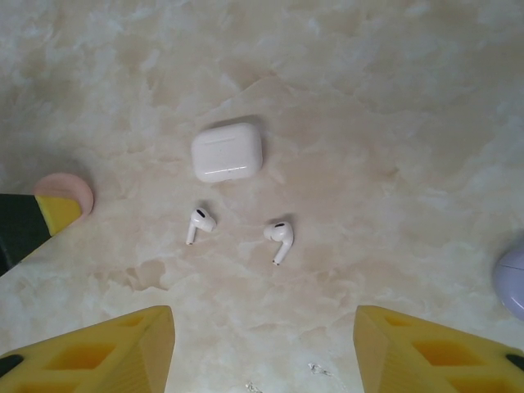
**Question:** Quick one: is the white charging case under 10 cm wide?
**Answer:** yes

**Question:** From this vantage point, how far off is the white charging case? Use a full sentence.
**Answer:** By my estimate, the white charging case is 25.5 cm from the camera.

